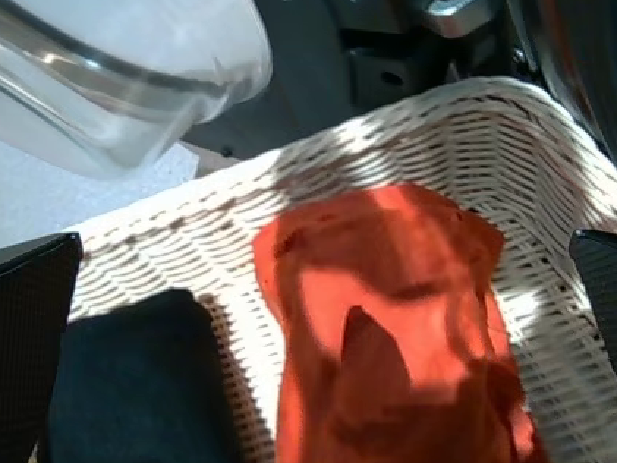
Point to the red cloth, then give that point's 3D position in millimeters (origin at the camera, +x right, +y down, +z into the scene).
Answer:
[397,390], at (34, 61, 228)

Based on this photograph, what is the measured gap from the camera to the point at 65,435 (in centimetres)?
24.8

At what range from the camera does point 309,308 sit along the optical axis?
0.813ft

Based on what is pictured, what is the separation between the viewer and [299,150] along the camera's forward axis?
24.3cm

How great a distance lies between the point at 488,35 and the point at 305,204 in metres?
0.10

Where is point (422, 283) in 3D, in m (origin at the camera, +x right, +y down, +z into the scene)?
(0.047, 0.021, 0.242)

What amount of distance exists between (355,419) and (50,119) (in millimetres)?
180

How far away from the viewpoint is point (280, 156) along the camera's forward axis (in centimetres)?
24.4

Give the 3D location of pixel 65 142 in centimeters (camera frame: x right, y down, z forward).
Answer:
(-10.9, -4.0, 24.9)

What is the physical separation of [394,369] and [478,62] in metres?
0.13

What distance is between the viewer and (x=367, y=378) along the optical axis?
0.23 m

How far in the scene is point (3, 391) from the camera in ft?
0.26

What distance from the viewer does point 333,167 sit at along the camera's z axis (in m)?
0.25

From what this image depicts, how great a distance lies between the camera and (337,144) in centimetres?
24.2

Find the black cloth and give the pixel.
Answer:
(139, 418)

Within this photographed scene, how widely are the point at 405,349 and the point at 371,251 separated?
43 mm
